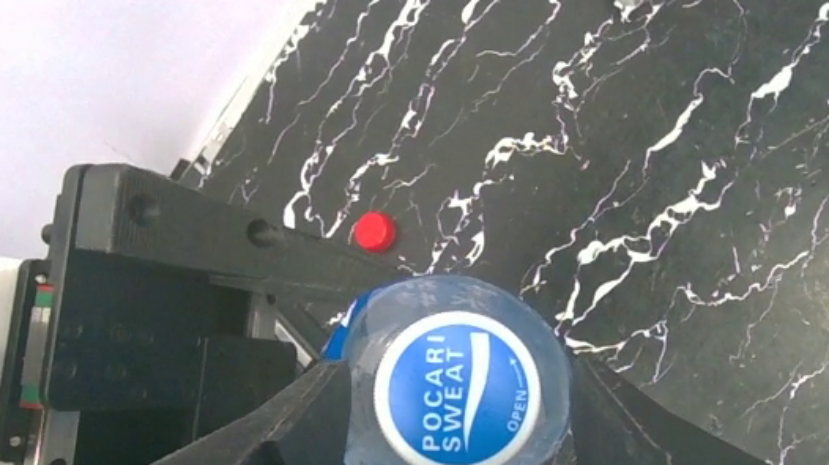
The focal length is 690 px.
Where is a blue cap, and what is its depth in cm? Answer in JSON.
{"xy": [456, 372], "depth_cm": 12.8}
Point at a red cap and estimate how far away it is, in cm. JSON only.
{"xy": [372, 230], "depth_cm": 55.2}
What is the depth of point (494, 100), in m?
0.53
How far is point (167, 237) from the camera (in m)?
0.17
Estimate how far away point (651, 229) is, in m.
0.47
